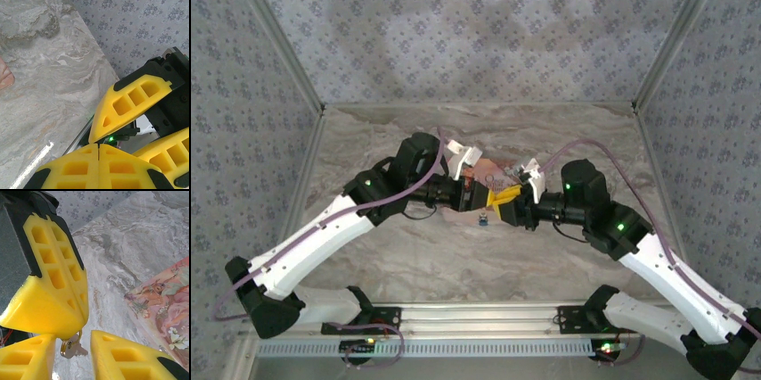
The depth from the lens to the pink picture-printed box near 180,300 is 0.31 m.
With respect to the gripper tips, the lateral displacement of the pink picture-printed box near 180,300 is 0.20 m right.
